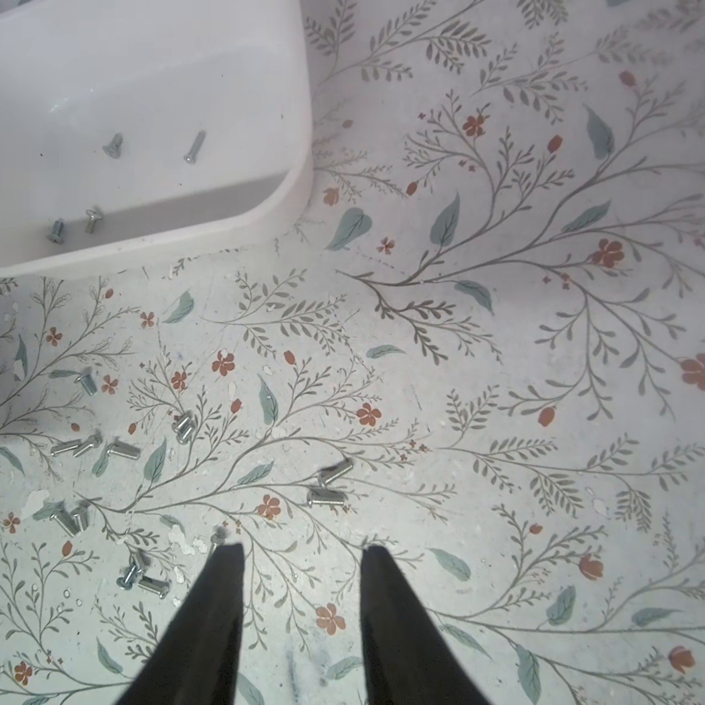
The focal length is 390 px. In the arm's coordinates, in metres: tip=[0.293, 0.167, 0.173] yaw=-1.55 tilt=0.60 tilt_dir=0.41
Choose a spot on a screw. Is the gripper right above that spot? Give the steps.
Screw: pixel (157, 586)
Where the gripper would land: (365, 453)
Offset right in the image ≈ -0.147 m
Offset up in the image ≈ -0.095 m
Image right, in the arm's axes = (cos(yaw), sin(yaw)) = (cos(-1.55), sin(-1.55)) = (0.021, -1.000)
Image up, in the arm's axes = (-sin(yaw), cos(yaw)) = (1.000, 0.021)
Move = offset right · image right + offset up · image up = -0.147 · (0.021, -1.000) + (-0.095) · (1.000, 0.021) = (-0.098, 0.145) m
Target = tip + move = (0.293, 0.167) + (-0.098, 0.145) = (0.195, 0.312) m
Length of the move = √((-0.098)² + 0.145²) = 0.175 m
Lined up (within 0.02 m)? 0.175 ≥ 0.02, so no
